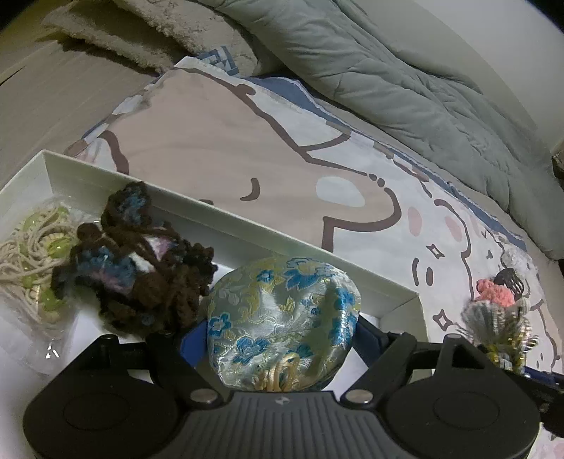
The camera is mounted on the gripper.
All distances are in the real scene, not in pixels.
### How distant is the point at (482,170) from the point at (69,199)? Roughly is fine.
0.86 meters

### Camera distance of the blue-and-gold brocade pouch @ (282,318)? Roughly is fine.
0.12 meters

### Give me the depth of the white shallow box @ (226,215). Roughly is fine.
0.16 meters

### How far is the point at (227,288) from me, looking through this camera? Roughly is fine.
0.13 meters

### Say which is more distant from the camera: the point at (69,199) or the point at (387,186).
the point at (387,186)

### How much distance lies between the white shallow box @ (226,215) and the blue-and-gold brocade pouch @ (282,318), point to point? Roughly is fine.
0.07 meters

